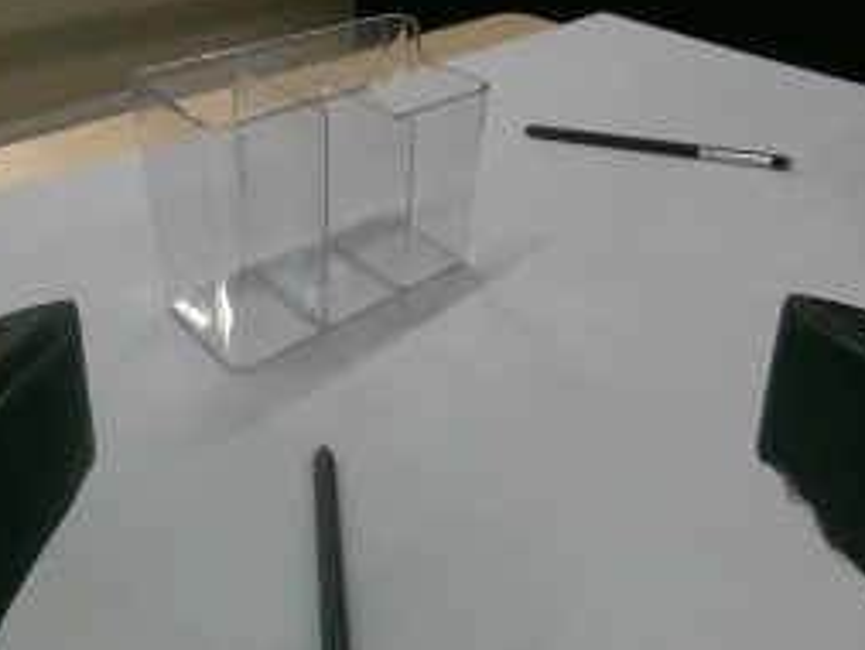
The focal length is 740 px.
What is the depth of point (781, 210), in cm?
38.9
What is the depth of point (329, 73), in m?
0.308
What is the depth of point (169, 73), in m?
0.260
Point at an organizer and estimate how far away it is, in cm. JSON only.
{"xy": [309, 131], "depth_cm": 24.3}
